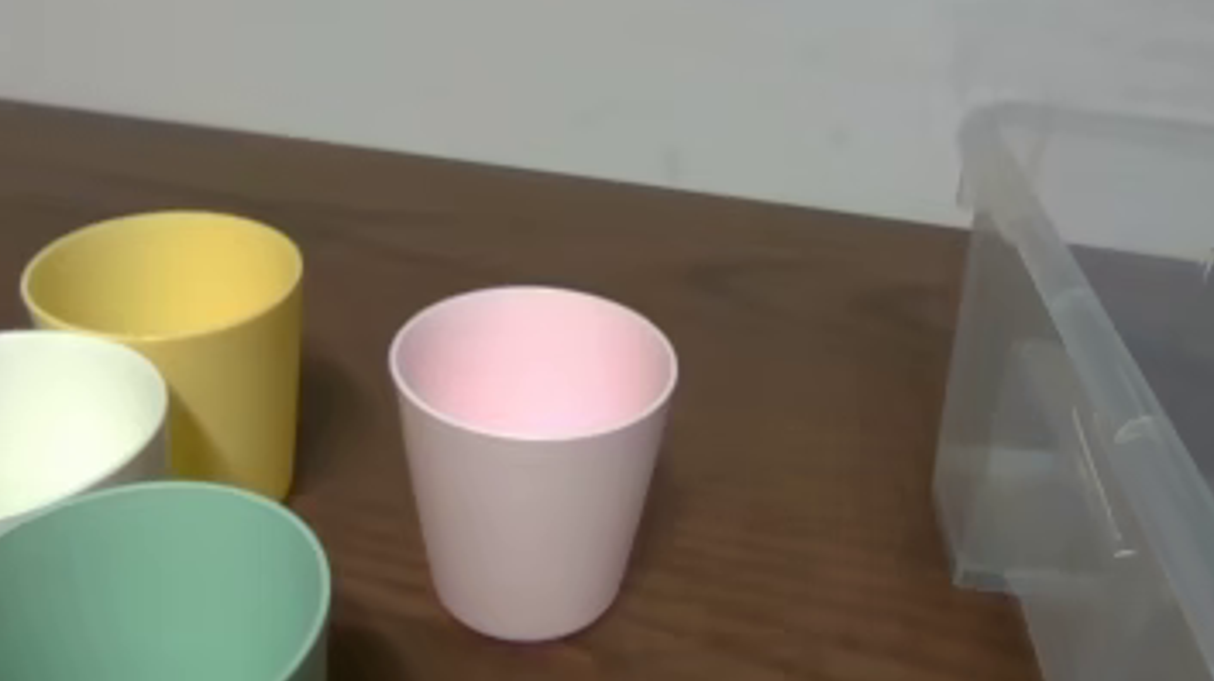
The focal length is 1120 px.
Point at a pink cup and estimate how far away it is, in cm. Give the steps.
Pixel: (531, 369)
Edge pixels: (519, 287), (583, 628)
Span in pixels = sqrt((583 - 519)**2 + (628 - 287)**2) = 347 px
True span ~ 10.3 cm
Distance = focal length * true span / span in pixels = 1120 * 10.3 / 347 = 33.2 cm
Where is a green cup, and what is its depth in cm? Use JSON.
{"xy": [135, 607], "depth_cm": 25.4}
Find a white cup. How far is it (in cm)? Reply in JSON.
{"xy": [5, 421], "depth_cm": 29.1}
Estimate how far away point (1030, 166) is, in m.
0.36
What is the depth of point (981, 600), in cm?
36.6
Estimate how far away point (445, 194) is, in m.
0.59
